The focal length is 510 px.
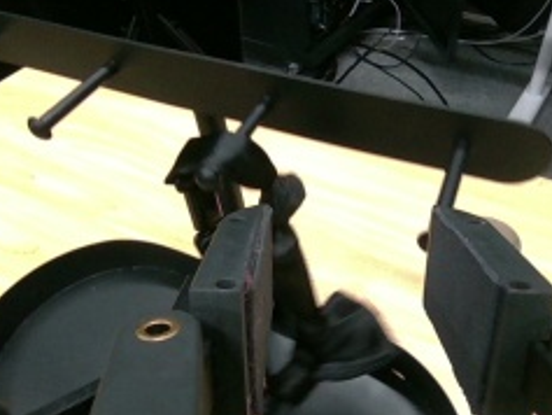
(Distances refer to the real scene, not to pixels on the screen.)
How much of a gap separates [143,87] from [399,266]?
218 mm

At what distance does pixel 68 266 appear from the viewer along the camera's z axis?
1.161 feet

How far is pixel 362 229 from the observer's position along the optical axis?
14.70 inches

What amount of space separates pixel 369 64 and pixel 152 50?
1681 millimetres

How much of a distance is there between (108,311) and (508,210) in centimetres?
29.6

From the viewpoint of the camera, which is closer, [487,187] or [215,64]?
[215,64]

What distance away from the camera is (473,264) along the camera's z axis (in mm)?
79

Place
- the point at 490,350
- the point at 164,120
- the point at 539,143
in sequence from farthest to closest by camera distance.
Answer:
the point at 164,120 → the point at 539,143 → the point at 490,350

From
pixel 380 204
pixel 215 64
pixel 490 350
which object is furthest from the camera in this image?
pixel 380 204

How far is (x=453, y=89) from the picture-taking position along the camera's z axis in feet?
5.297

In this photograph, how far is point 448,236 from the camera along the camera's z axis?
9.0 cm

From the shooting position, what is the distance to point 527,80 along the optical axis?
160.1 centimetres

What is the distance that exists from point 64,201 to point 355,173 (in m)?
0.244

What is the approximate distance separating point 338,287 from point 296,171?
4.97 inches

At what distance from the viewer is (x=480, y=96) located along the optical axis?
1.571 m

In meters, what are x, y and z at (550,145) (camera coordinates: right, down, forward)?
(0.079, -0.018, 0.141)

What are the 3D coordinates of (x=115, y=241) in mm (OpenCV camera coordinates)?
(-108, 23, 350)

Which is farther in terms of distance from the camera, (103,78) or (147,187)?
(147,187)

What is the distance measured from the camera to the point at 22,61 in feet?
0.735

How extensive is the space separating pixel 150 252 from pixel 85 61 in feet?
0.562

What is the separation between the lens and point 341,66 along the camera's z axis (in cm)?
177.3

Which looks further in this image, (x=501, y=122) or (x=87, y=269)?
(x=87, y=269)

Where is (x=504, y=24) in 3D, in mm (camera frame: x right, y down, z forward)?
(825, -659, 1800)
